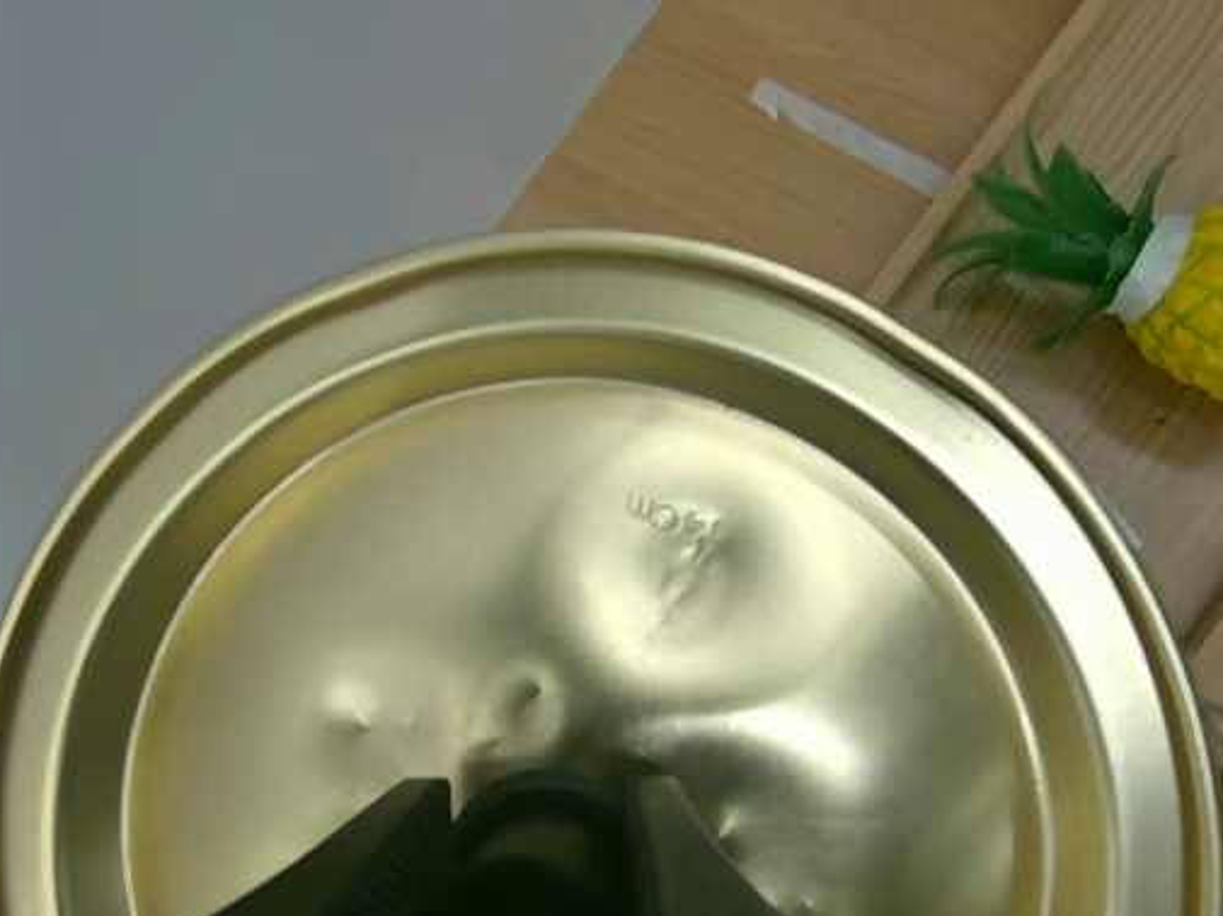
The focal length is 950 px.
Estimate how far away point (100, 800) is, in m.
0.14
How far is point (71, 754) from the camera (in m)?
0.14
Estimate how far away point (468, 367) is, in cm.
13.3
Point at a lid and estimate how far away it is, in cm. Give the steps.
Position in the image: (587, 502)
Endpoints: (25, 580), (1199, 742)
Apparent size = sqrt((1199 - 25)**2 + (742 - 580)**2) = 1185 px
Real size ~ 16.2 cm
Depth = focal length * real size / apparent size = 950 * 16.2 / 1185 = 13.0 cm
